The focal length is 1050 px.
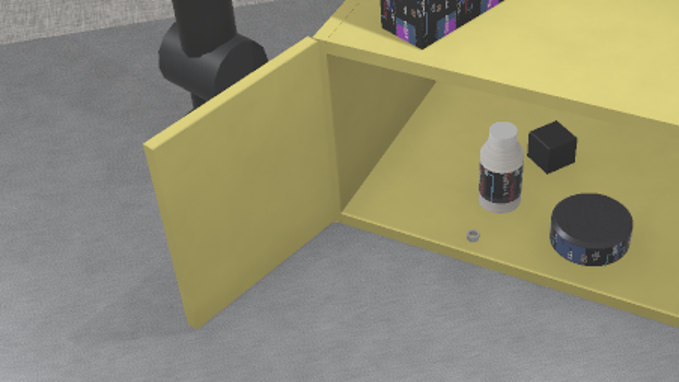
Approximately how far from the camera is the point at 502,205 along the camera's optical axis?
117.0 centimetres

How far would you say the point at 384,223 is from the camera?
3.868ft

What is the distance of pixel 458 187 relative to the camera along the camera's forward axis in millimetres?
1216

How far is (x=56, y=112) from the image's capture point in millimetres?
1400

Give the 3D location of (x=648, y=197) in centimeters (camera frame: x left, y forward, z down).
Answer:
(-34.6, 118.2, 0.8)

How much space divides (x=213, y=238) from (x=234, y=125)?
123 millimetres

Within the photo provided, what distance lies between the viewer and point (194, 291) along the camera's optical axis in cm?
106.4

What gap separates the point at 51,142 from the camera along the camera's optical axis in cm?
135.3

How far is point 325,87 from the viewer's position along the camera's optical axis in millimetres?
1079

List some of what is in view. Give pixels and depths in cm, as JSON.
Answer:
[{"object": "bottle", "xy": [500, 169], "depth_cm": 113.5}, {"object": "can", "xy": [590, 229], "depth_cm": 110.2}, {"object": "block", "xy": [551, 146], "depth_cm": 119.8}]

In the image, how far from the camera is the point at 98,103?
140.9cm

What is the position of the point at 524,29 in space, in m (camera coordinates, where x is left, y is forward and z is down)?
(-0.181, 1.031, -0.158)
